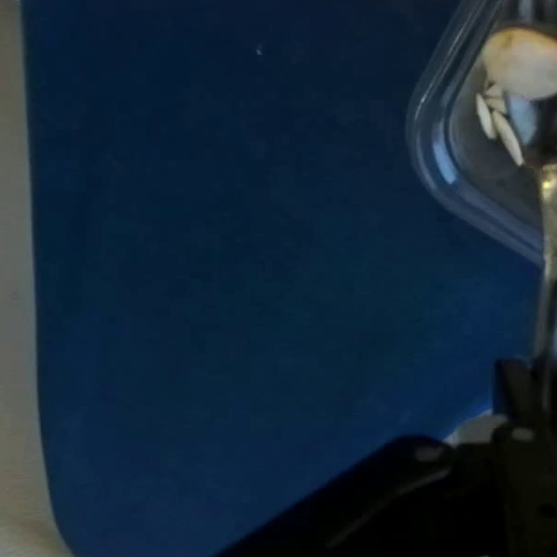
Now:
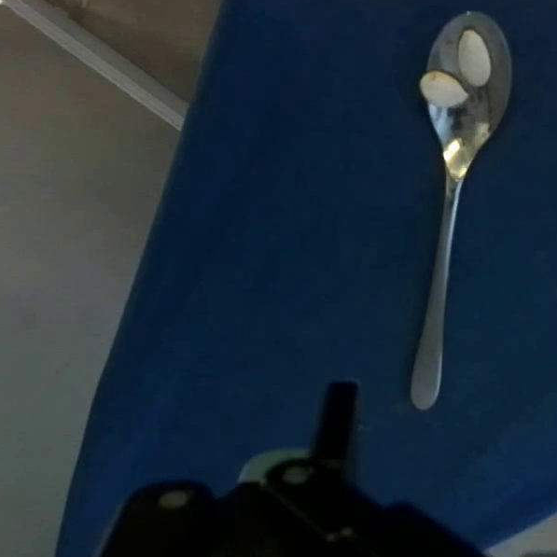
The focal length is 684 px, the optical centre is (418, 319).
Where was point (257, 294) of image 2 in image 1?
[135, 279]
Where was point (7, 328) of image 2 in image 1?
[1, 307]
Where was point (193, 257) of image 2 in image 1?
[73, 254]
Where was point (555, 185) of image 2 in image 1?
[362, 147]
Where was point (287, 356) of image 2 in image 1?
[179, 330]
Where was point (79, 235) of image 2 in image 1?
hidden
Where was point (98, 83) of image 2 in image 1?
hidden
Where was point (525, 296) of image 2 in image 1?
[365, 252]
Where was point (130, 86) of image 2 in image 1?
hidden
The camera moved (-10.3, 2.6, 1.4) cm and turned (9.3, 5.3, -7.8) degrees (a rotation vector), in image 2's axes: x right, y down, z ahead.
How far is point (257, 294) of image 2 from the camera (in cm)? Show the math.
In image 1: (135, 279)
Lens distortion: small
Without the rotation = (135, 279) rotated by (-9.3, -5.3, 7.8) degrees = (59, 346)
Parallax in x = 59 - 257 = -198 px
Pixels from centre = 59 - 418 = -359 px
Depth = (focal length * move right - pixels from centre * move ahead) / parallax = (684 * (-10.3) - (-359) * 1.4) / (-198) = (-7045.2 - (-502.6)) / (-198) = -6542.6 / (-198) = 33.0 cm
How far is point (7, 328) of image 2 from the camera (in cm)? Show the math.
In image 1: (1, 307)
Lens distortion: small
Without the rotation = (1, 307) rotated by (-9.3, -5.3, 7.8) degrees = (-95, 356)
Parallax in x = -95 - 7 = -102 px
Pixels from centre = -95 - 418 = -513 px
Depth = (focal length * move right - pixels from centre * move ahead) / parallax = (684 * (-10.3) - (-513) * 1.4) / (-102) = (-7045.2 - (-718.2)) / (-102) = -6327 / (-102) = 62.0 cm
